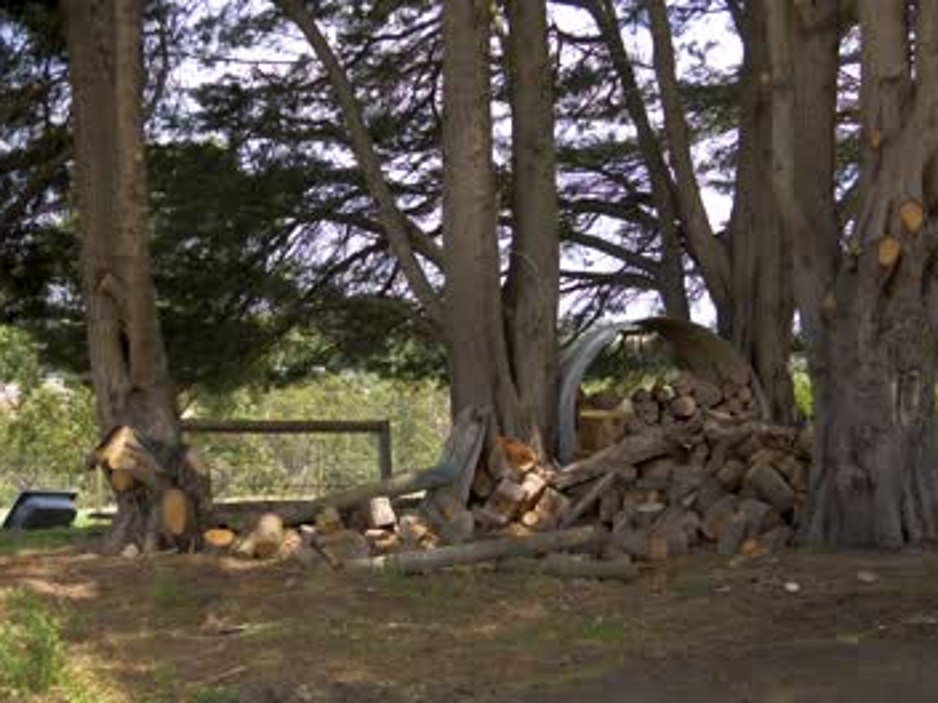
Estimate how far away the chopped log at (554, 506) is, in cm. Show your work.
Edge pixels: (561, 492), (537, 529)
Physical span: about 33.6 cm
Span in the image = sqrt((561 - 537)^2 + (529 - 492)^2) = 44 px
Focal length: about 1340 px
Depth = focal length * physical span / span in the image = 1340 * 33.6 / 44 = 1023.3 cm
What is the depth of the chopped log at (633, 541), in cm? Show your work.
Edge pixels: (612, 541), (649, 541)
Physical span: about 26.1 cm
Span in the image = 649 - 612 = 37 px
Depth = focal length * physical span / span in the image = 1340 * 26.1 / 37 = 945.2 cm
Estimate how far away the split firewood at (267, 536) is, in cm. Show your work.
Edge pixels: (267, 513), (267, 558)
Physical span: about 31.8 cm
Span in the image = 558 - 513 = 45 px
Depth = focal length * physical span / span in the image = 1340 * 31.8 / 45 = 946.9 cm
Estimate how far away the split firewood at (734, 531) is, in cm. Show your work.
Edge pixels: (745, 515), (722, 553)
Physical span: about 31.8 cm
Span in the image = sqrt((745 - 722)^2 + (553 - 515)^2) = 44 px
Depth = focal length * physical span / span in the image = 1340 * 31.8 / 44 = 968.5 cm
